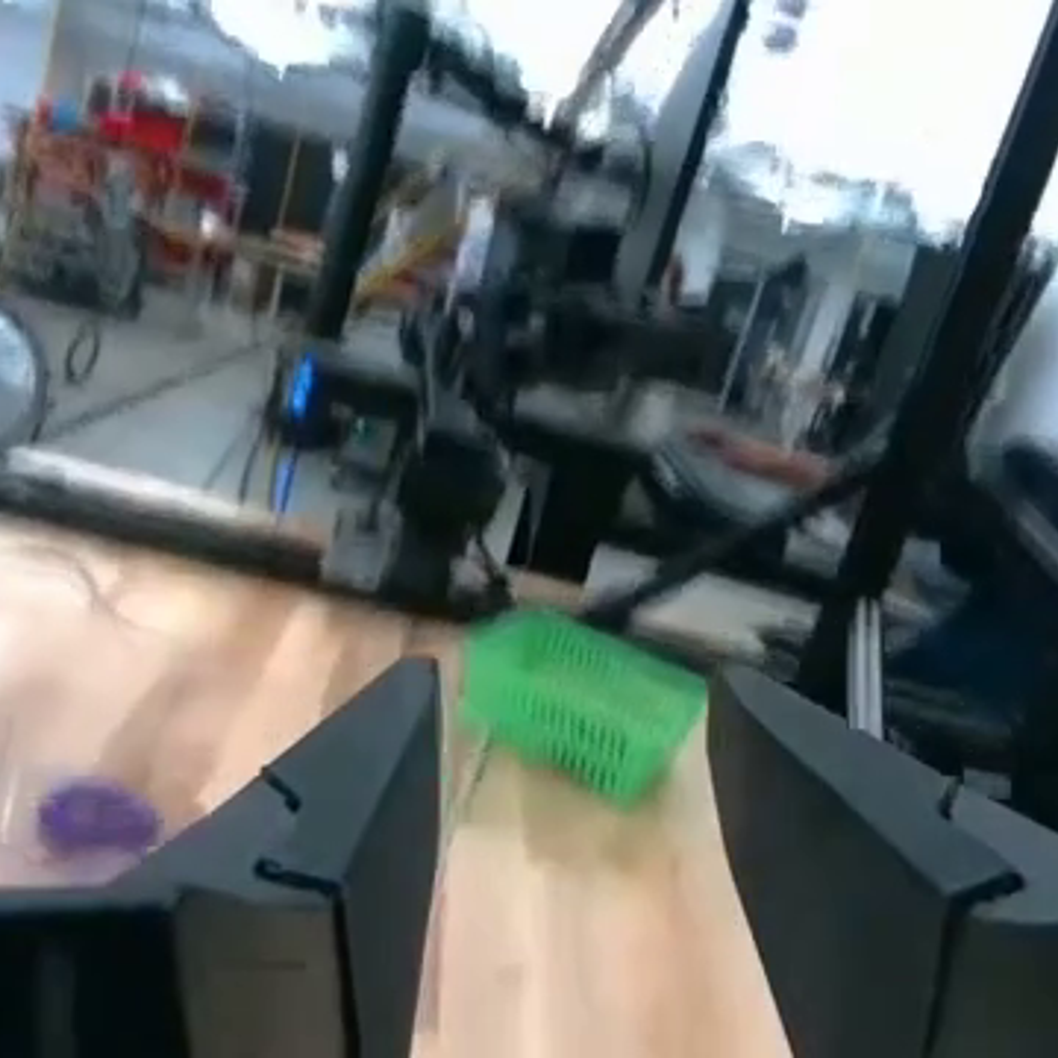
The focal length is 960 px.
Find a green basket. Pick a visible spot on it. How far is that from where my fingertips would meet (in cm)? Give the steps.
Where the fingertips would meet: at (590, 705), depth ≈ 11.0 cm
Green basket: at (583, 703), depth ≈ 59.0 cm
Forward = object depth - fingertip depth = 59.0 - 11.0 = 48.0 cm
Right of the fingertips ≈ 4.0 cm
Down from the fingertips ≈ 8.3 cm
Distance = √(forward² + right² + down²) = √(48.0² + 4.0² + 8.3²) = 48.9 cm
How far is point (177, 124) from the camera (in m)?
3.51
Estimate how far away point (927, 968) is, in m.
0.06
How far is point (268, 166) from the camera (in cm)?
353.6
